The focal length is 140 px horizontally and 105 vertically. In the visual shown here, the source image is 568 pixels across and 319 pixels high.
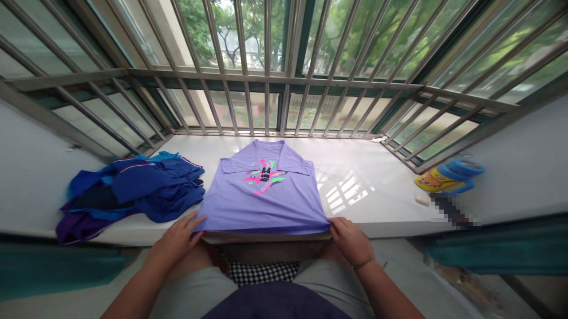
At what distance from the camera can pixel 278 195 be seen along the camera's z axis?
0.571 m

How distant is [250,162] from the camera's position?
28.28 inches

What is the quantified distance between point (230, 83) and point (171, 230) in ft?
2.821

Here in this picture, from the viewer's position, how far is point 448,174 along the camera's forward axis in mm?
570

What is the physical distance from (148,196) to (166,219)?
0.399ft

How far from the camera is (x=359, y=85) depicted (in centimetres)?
68.6

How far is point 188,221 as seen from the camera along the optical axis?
1.454 feet

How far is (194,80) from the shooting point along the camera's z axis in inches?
26.24

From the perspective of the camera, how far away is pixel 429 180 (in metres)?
0.627

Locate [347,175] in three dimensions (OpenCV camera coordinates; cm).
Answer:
(70.1, 28.8, 144.1)

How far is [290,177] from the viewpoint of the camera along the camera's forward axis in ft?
2.159

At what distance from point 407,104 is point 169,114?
4.746 feet

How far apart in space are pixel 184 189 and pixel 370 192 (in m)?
1.302

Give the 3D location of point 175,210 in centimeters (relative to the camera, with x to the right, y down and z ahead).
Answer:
(-36.7, 25.7, 48.2)

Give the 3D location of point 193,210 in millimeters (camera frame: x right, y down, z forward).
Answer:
(-306, 260, 486)

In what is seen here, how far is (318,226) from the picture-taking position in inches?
18.78
